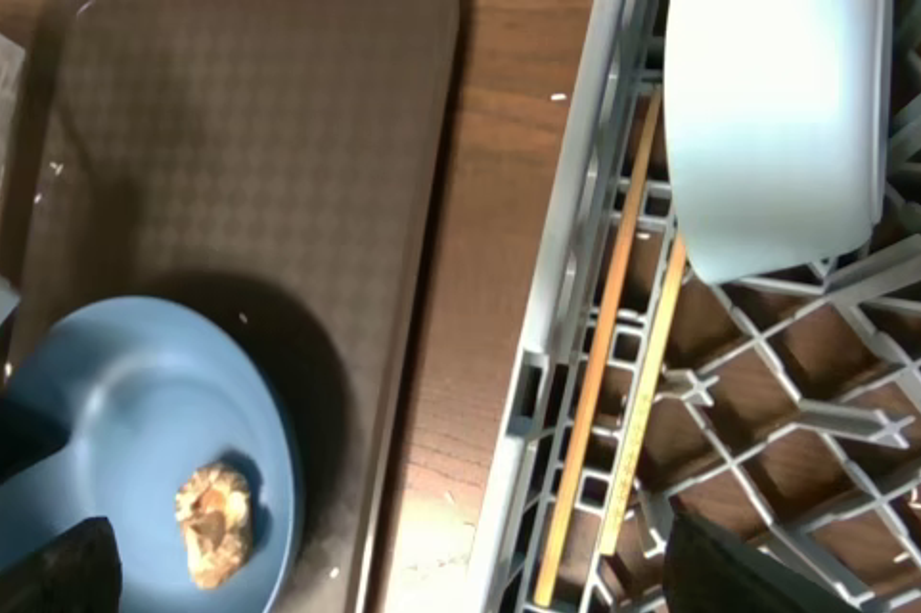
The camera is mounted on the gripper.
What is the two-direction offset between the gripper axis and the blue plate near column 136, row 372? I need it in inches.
left: 5.9 / down: 3.7

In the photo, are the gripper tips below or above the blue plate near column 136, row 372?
below

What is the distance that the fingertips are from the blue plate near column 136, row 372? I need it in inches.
11.9

